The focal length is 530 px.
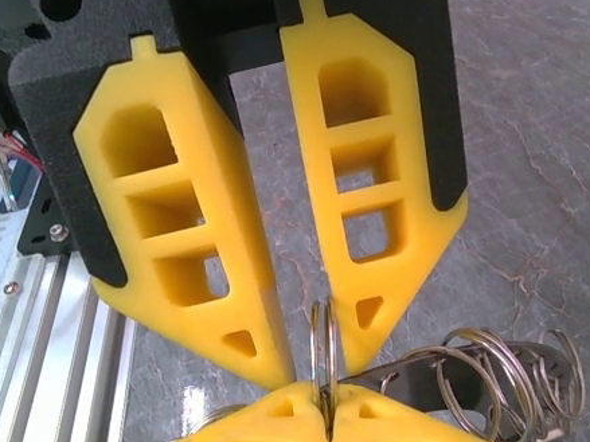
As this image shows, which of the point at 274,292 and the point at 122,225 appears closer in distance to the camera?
the point at 122,225

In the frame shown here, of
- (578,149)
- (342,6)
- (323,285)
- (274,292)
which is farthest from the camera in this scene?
(578,149)

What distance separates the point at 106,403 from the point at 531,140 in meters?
0.338

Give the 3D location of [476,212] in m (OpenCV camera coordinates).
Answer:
(0.123, -0.005, 0.348)

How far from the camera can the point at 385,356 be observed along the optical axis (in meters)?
0.297

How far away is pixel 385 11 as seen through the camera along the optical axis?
0.260 feet

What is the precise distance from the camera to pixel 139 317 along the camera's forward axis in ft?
0.300

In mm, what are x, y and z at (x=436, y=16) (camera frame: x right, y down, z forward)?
(22, -32, 79)

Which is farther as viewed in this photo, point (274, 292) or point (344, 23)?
point (274, 292)

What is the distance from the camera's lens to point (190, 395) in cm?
30.8

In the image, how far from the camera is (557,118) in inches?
15.28

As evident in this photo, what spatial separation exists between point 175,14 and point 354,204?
0.041 metres

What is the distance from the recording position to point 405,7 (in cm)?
7.9

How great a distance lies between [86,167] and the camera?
0.084m

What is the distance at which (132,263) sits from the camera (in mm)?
89

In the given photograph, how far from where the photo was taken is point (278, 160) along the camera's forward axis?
1.386 feet

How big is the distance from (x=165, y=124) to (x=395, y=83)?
0.120 feet

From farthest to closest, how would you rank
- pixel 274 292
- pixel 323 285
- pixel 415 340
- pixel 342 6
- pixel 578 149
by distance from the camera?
pixel 578 149, pixel 323 285, pixel 415 340, pixel 274 292, pixel 342 6

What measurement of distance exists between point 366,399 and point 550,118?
1.228 ft

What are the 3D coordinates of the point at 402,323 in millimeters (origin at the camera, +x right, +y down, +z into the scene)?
(64, 60, 307)

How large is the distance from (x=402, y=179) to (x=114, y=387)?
289 mm

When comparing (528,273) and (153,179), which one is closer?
(153,179)

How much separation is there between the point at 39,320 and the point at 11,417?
0.217 ft
